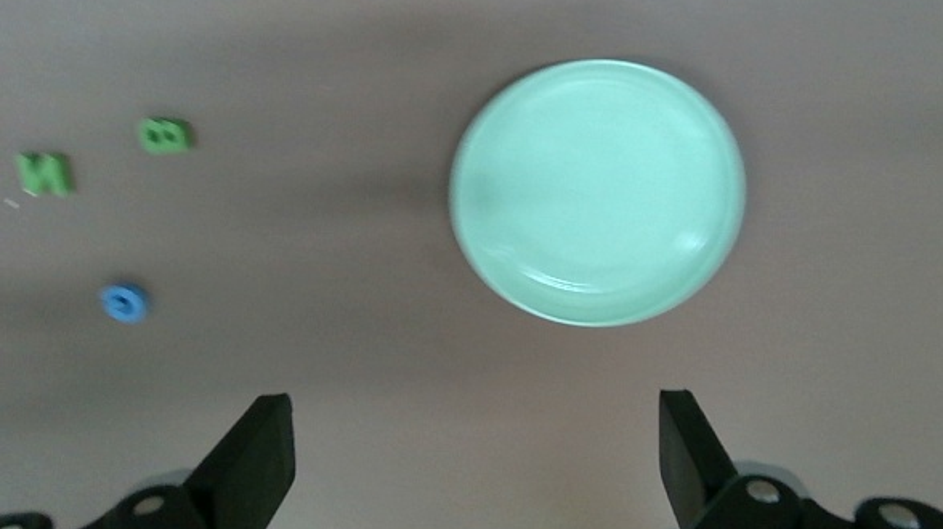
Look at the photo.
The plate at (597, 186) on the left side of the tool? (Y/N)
N
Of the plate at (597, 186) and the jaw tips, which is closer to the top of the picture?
the plate at (597, 186)
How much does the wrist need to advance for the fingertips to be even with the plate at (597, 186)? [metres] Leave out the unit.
0.287
